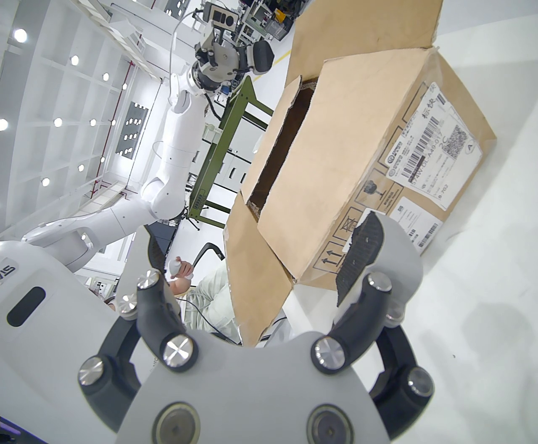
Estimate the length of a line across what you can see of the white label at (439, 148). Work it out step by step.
Physical size ≈ 7.8 cm
Edge pixels: (414, 190), (459, 116)
Size in the image = √((459 − 414)² + (190 − 116)²) = 87 px
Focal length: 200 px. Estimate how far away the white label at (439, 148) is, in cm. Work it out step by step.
Distance = focal length × physical size / size in the image = 200 × 7.8 / 87 = 17.9 cm
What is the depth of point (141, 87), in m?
5.867
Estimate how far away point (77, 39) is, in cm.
392.1
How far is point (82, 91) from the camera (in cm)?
461.9
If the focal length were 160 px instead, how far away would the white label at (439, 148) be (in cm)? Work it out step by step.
Distance = focal length × physical size / size in the image = 160 × 7.8 / 87 = 14.3 cm
